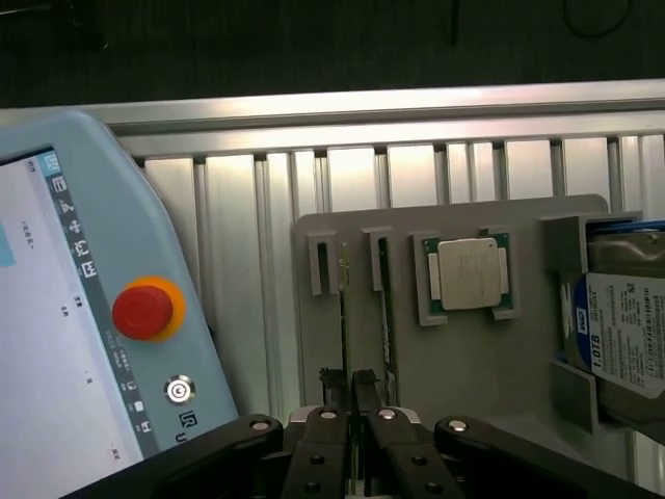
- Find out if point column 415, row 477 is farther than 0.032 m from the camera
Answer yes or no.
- yes
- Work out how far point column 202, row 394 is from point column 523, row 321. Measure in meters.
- roughly 0.207 m
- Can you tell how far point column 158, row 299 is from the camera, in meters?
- roughly 0.218 m
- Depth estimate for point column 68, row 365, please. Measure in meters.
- roughly 0.237 m
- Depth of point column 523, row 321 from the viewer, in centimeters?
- roughly 26.8 cm
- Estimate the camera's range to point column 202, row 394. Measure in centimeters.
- roughly 23.6 cm
